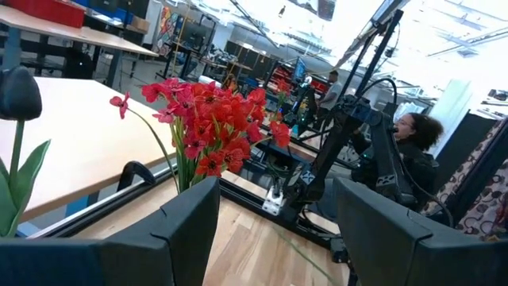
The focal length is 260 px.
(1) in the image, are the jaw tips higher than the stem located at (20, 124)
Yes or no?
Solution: no
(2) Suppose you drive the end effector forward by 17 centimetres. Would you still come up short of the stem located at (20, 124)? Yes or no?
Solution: no
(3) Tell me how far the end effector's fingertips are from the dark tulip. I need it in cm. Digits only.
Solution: 23.2
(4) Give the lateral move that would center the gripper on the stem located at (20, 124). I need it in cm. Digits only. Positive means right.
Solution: -21.0
